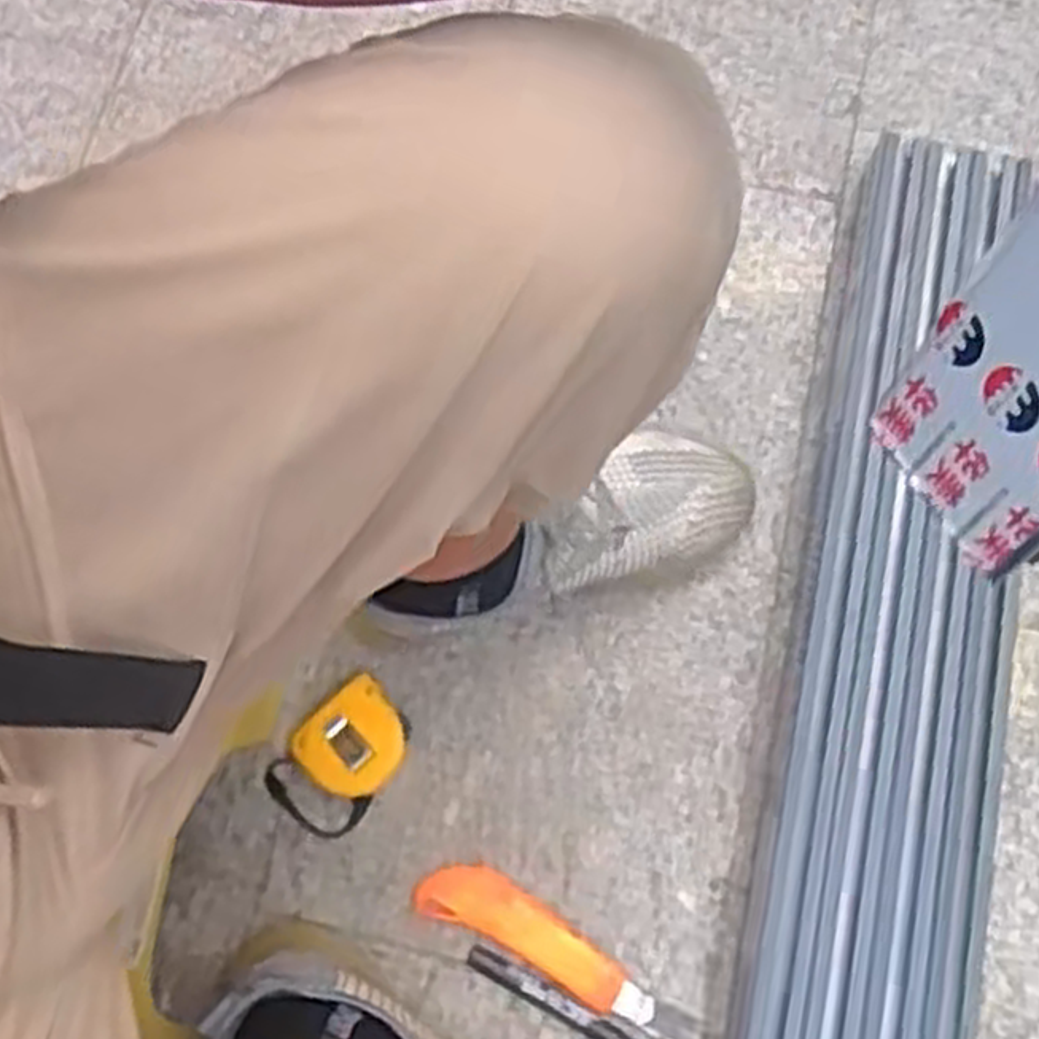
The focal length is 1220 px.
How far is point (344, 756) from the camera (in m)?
0.784
